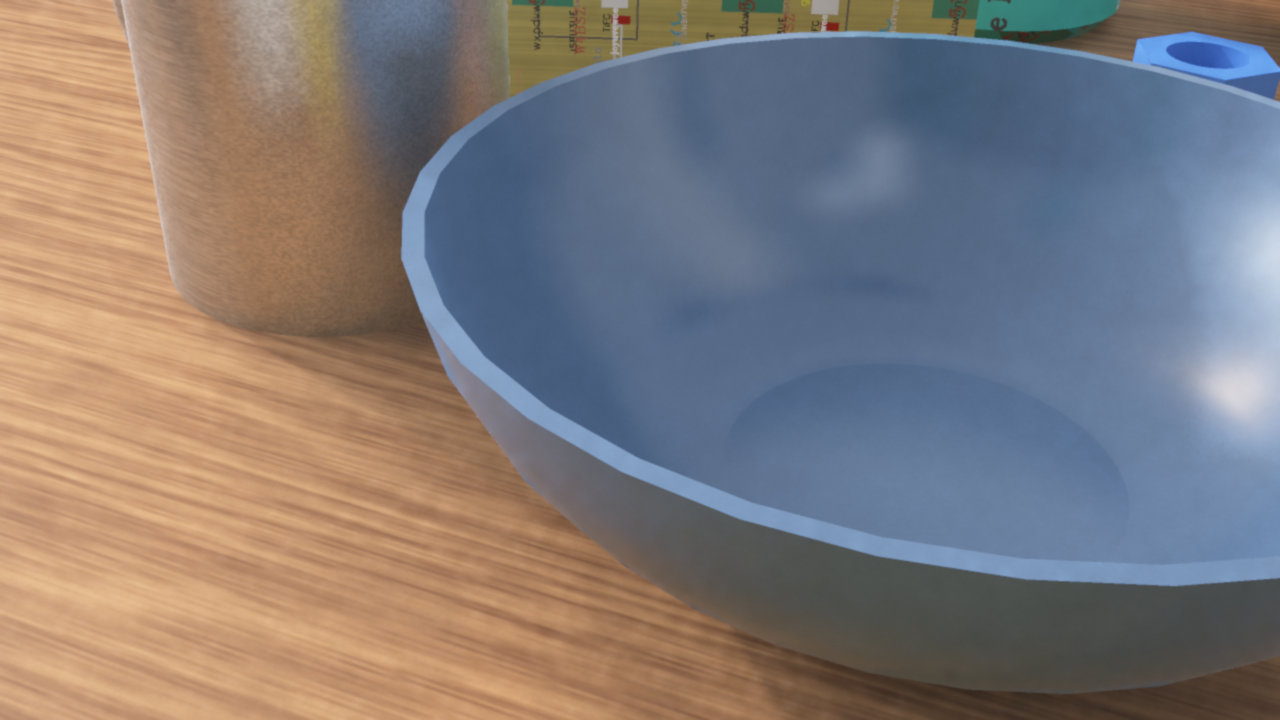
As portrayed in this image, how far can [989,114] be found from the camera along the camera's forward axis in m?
0.261

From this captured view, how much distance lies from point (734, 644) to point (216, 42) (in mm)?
131

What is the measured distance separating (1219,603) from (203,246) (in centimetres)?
18.9

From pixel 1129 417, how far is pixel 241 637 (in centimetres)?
14.7

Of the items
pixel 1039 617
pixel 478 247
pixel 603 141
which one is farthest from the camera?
pixel 603 141

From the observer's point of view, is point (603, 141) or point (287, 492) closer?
point (287, 492)

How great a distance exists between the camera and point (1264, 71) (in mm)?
345

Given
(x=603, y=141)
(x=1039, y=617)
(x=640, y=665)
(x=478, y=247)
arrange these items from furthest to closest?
(x=603, y=141) > (x=478, y=247) > (x=640, y=665) > (x=1039, y=617)

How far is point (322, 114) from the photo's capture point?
0.235 metres

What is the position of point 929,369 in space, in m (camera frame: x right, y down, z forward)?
(0.052, 0.002, 0.245)

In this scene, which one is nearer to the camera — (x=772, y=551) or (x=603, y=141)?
(x=772, y=551)

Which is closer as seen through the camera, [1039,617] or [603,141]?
[1039,617]

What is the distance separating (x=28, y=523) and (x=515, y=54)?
0.175m

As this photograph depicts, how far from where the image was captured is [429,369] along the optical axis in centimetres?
24.9

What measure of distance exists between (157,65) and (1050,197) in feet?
0.537

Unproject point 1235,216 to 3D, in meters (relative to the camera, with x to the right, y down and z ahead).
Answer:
(0.104, -0.025, 0.239)

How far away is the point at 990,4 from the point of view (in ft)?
1.306

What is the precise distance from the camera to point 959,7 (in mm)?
329

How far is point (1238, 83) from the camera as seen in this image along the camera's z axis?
341mm

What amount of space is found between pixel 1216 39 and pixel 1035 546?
0.219 m

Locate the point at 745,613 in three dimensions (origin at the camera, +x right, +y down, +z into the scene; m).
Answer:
(0.012, 0.028, 0.151)

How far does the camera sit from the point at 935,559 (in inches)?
5.14

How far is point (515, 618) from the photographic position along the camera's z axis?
0.636 ft
